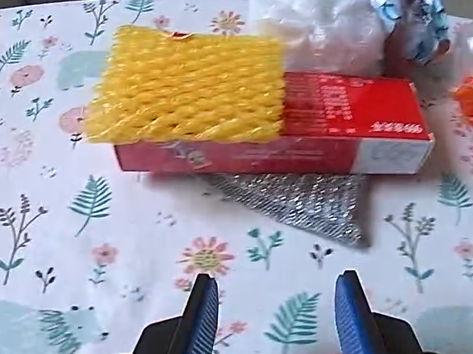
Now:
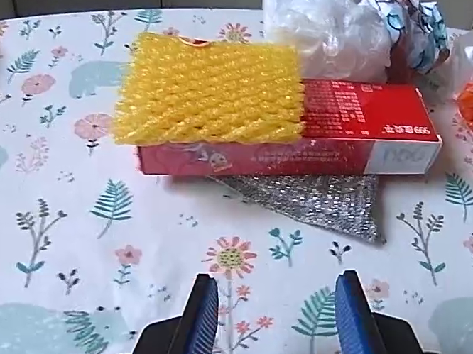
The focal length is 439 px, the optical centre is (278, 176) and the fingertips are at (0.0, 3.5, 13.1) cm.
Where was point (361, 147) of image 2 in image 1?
[347, 145]
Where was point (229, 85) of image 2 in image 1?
[207, 81]
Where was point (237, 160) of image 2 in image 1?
[217, 158]
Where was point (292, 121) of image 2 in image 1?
[269, 120]
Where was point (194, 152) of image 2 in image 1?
[171, 149]
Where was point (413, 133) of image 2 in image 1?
[403, 132]
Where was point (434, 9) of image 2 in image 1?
out of view
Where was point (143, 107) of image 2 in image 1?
[117, 104]
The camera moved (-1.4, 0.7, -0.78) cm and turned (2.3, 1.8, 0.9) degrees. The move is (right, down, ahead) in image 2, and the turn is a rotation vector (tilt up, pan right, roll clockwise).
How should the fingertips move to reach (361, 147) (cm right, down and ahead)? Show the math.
Same point in image 1: (347, 145)
Lens distortion: small
With the camera's turn undone = (347, 145) rotated by (-2.3, -1.8, -0.9) degrees = (332, 162)
Disparity in x = 332 - 361 = -29 px
Pixels from centre = 332 - 278 = 54 px
Depth = (focal length * move right - pixels from centre * move ahead) / disparity = (439 * (-1.4) - 54 * (-0.78)) / (-29) = (-614.6 - (-42.12)) / (-29) = -572.48 / (-29) = 19.7 cm
Right of the camera = (x - centre x) * depth / focal length = (361 - 278) * 19.7 / 439 = 3.7 cm
Down from the camera = (y - centre y) * depth / focal length = (147 - 176) * 19.7 / 439 = -1.3 cm
From the fingertips = (right, down, depth) - fingertips = (3.7, -1.3, 19.7) - (0.0, 3.5, 13.1) = (3.7, -4.8, 6.6) cm
Would closing now pinch that exact spot? no
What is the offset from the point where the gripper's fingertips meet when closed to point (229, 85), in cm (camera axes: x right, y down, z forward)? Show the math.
Same point in image 1: (207, 81)
Lens distortion: small
With the camera's turn undone = (207, 81) rotated by (-2.3, -1.8, -0.9) degrees = (192, 100)
Disparity in x = 192 - 229 = -37 px
Pixels from centre = 192 - 278 = -86 px
Depth = (focal length * move right - pixels from centre * move ahead) / disparity = (439 * (-1.4) - (-86) * (-0.78)) / (-37) = (-614.6 - 67.08) / (-37) = -681.68 / (-37) = 18.4 cm
Right of the camera = (x - centre x) * depth / focal length = (229 - 278) * 18.4 / 439 = -2.1 cm
Down from the camera = (y - centre y) * depth / focal length = (85 - 176) * 18.4 / 439 = -3.8 cm
From the fingertips = (right, down, depth) - fingertips = (-2.1, -3.8, 18.4) - (0.0, 3.5, 13.1) = (-2.1, -7.3, 5.3) cm
Would closing now pinch that exact spot? no
